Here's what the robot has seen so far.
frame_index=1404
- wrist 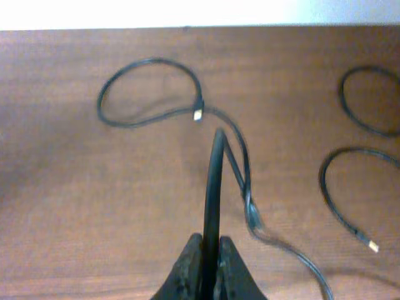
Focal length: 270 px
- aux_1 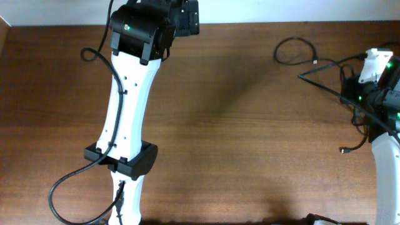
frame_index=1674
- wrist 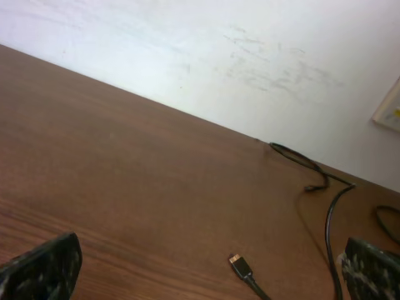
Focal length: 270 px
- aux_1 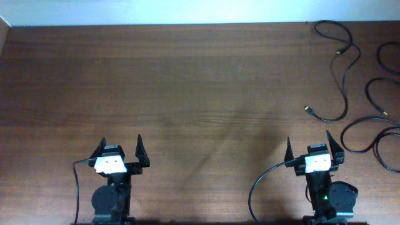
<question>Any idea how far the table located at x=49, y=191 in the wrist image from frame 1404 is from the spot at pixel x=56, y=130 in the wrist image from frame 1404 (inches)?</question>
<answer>3.5</answer>
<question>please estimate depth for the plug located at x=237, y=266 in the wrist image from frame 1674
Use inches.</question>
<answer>12.0</answer>
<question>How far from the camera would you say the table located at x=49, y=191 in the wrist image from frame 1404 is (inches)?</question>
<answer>13.8</answer>
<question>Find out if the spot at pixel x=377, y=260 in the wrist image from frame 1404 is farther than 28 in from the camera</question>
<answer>nope</answer>
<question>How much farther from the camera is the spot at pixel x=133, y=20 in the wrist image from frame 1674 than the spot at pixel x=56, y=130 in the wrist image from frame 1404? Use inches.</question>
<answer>6.6</answer>
